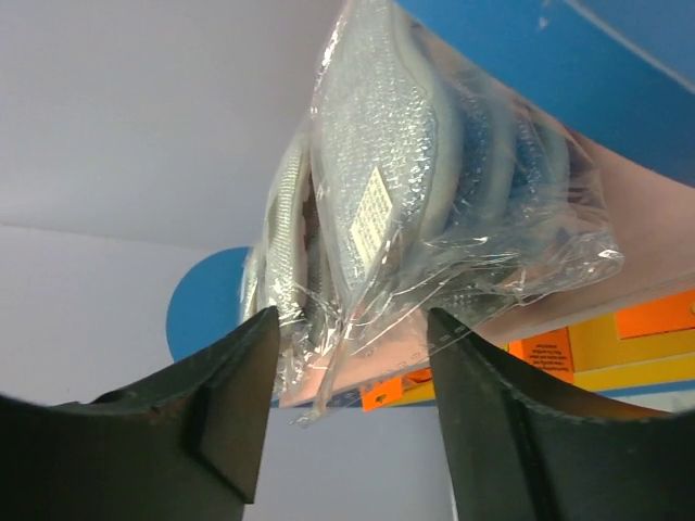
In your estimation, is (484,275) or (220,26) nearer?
(484,275)

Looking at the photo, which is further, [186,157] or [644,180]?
[186,157]

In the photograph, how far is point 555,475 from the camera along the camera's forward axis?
5.8cm

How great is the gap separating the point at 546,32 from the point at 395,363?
0.207m

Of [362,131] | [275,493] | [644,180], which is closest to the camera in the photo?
[644,180]

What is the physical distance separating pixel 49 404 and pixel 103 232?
12.38 inches

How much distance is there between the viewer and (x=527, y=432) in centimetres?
6.4

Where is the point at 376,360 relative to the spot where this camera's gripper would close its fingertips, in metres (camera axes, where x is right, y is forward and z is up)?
(0.013, 0.109, -0.039)

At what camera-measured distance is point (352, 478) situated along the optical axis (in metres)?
0.808

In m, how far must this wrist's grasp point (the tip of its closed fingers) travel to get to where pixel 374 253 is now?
0.031

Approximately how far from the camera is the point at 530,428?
0.062m

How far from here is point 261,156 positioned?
2.000 feet

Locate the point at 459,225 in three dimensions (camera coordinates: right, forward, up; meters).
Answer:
(0.029, 0.121, 0.012)

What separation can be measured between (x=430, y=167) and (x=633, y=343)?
8.08 inches

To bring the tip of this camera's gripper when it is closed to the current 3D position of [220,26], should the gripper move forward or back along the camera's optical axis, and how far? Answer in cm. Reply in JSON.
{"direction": "forward", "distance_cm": 26.1}

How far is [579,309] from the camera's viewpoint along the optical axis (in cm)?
13.4

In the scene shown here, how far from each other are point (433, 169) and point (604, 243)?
0.054 meters

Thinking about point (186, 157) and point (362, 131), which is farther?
point (186, 157)

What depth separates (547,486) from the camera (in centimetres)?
6.1

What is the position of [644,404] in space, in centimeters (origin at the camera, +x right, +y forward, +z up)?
(34.5, 50.6, -16.4)

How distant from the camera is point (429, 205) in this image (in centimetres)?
11.7

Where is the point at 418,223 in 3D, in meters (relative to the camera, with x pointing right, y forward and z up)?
(0.017, 0.119, 0.012)

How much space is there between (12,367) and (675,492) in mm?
911

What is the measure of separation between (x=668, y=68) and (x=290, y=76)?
1.551ft

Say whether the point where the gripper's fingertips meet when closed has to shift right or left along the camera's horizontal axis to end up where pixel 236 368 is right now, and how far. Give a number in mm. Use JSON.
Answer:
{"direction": "left", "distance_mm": 26}

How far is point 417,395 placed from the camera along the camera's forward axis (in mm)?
454

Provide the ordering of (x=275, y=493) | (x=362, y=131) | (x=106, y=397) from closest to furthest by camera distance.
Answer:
(x=106, y=397) < (x=362, y=131) < (x=275, y=493)
